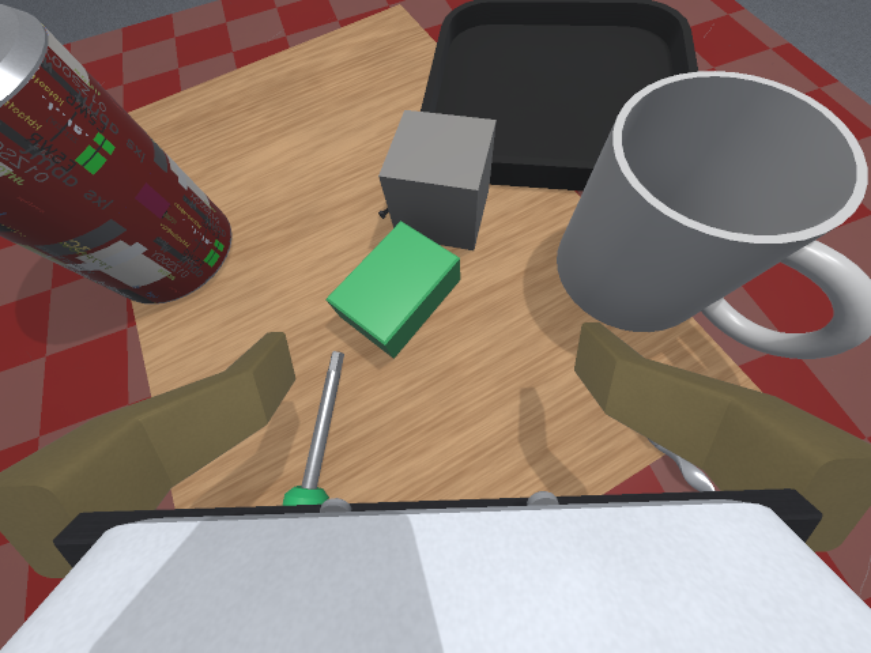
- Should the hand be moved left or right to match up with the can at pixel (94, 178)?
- left
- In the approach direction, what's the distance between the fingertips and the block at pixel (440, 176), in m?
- 0.063 meters
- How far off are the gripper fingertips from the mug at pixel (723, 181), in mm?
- 159 millimeters
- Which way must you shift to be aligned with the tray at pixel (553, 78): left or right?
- right
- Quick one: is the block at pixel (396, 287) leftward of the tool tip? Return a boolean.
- true
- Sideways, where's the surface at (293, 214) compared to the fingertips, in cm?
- 8.8 centimeters to the left
